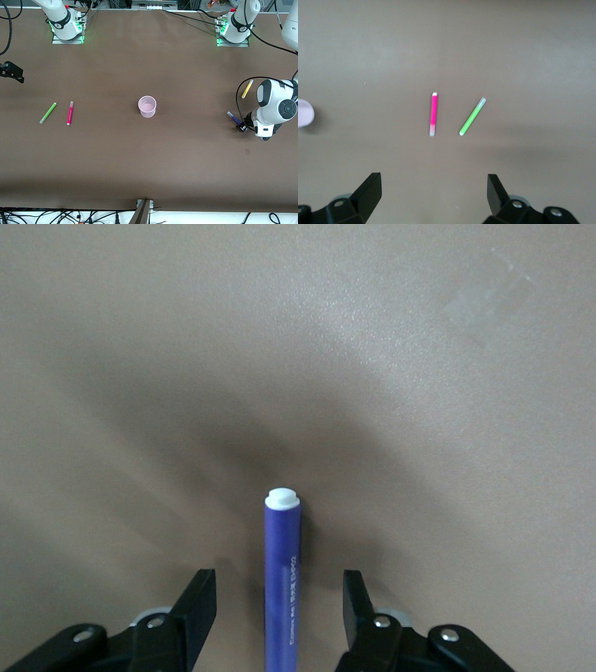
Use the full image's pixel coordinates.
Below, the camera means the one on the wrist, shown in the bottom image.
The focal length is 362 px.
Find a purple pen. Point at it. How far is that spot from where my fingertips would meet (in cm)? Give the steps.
Where the fingertips would meet: pixel (278, 588), depth ≈ 16.4 cm
Purple pen: pixel (281, 583), depth ≈ 15.7 cm
Ahead = object depth - fingertip depth = 15.7 - 16.4 = -0.7 cm
Right of the fingertips ≈ 0.2 cm
Down from the fingertips ≈ -0.5 cm
Total distance = sqrt(ahead^2 + right^2 + down^2) = sqrt((-0.7)^2 + 0.2^2 + (-0.5)^2) = 0.9 cm
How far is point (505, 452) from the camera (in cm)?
14.9
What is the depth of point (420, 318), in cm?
13.9
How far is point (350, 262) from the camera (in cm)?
13.6
